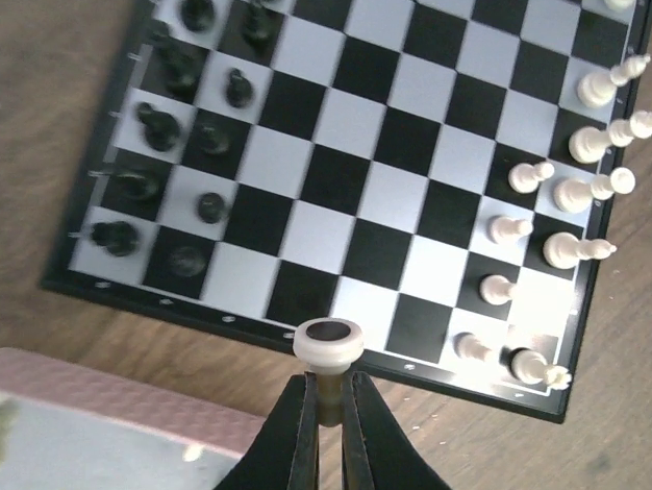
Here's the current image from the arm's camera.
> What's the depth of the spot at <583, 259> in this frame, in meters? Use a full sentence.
The camera sees the spot at <583, 259> at a depth of 0.207 meters.
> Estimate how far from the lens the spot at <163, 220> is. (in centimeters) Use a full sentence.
Seen from the camera, the spot at <163, 220> lies at a depth of 20.5 centimeters.
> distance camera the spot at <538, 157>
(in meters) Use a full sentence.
The camera sees the spot at <538, 157> at a depth of 0.228 meters.
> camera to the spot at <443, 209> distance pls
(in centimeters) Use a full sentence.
Seen from the camera, the spot at <443, 209> lies at a depth of 22.0 centimeters.
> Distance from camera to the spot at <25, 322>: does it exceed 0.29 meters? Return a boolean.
False
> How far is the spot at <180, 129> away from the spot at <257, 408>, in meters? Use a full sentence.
The distance from the spot at <180, 129> to the spot at <257, 408> is 0.151 meters.
